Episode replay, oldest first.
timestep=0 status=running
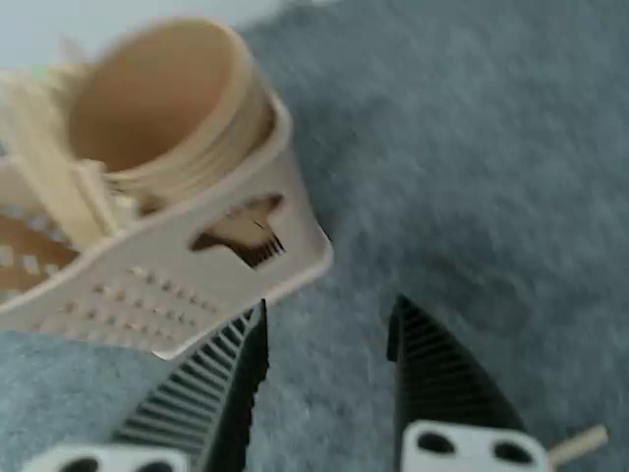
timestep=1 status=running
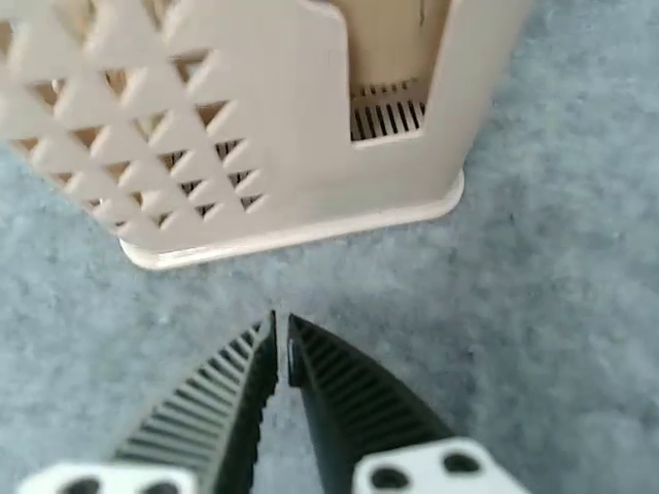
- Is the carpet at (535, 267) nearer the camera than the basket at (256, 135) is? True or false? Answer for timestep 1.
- false
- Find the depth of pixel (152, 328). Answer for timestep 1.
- Around 17.1 cm.
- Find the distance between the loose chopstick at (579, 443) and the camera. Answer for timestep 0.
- I'd estimate 24.2 cm.
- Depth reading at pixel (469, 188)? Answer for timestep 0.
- That's 32.0 cm.
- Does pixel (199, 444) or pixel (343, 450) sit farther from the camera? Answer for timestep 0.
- Looks like pixel (343, 450).
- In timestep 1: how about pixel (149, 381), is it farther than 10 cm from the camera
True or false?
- true
